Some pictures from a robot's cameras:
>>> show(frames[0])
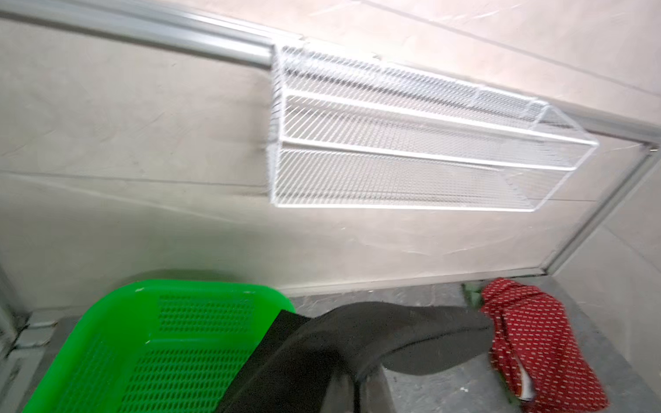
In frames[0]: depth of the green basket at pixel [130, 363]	452 millimeters.
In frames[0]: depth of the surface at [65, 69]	325 millimeters.
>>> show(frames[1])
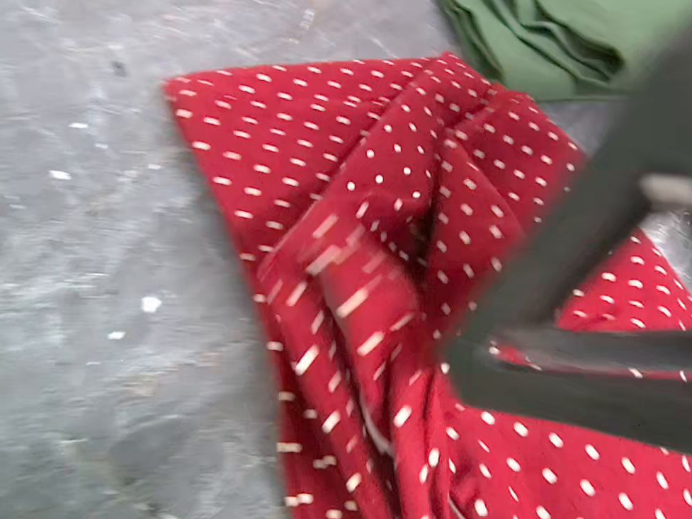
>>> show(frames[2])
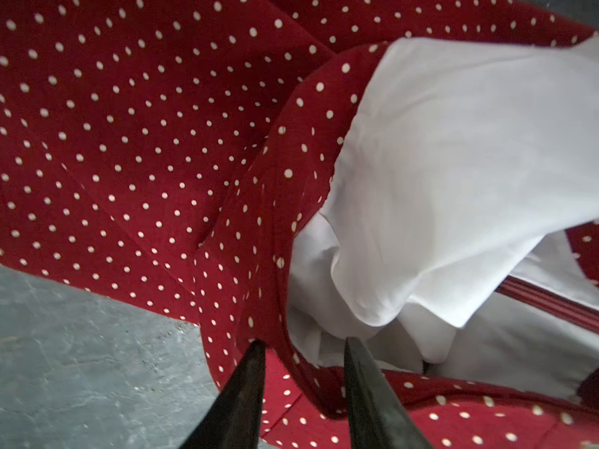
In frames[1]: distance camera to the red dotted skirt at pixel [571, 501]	162 millimeters.
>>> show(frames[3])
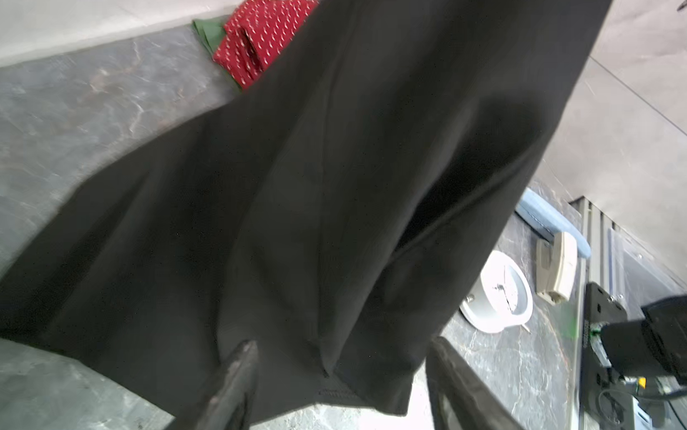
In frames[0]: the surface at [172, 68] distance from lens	342 millimeters.
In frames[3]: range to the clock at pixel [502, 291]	344 millimeters.
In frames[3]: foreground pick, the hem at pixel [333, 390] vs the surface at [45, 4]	The hem at pixel [333, 390].
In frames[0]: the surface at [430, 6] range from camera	349 millimeters.
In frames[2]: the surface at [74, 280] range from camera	175 millimeters.
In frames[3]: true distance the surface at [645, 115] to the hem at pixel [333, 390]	659 millimeters.
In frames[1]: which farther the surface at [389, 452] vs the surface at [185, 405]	The surface at [185, 405].
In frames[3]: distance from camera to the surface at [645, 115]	482 millimeters.
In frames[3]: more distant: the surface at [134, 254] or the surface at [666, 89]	The surface at [666, 89].
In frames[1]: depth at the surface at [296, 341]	169 millimeters.
